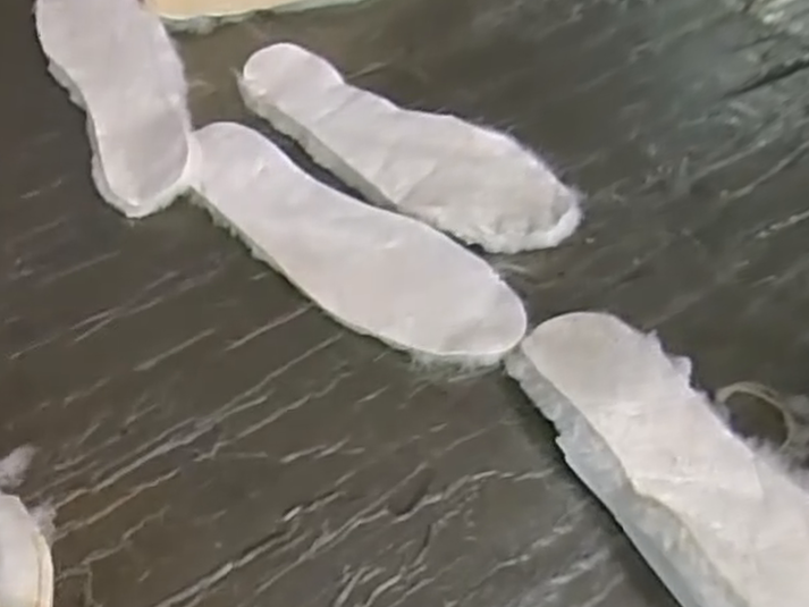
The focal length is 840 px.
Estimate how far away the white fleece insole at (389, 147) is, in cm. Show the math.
Edges: (238, 82), (576, 227)
Actual span ≈ 26.8 cm
Span in the image = sqrt((576 - 238)^2 + (227 - 82)^2) = 368 px
Depth = focal length * actual span / span in the image = 840 * 26.8 / 368 = 61.2 cm
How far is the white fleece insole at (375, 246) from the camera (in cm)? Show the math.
Edges: (190, 157), (521, 340)
Actual span ≈ 25.0 cm
Span in the image = sqrt((521 - 190)^2 + (340 - 157)^2) = 378 px
Depth = focal length * actual span / span in the image = 840 * 25.0 / 378 = 55.6 cm
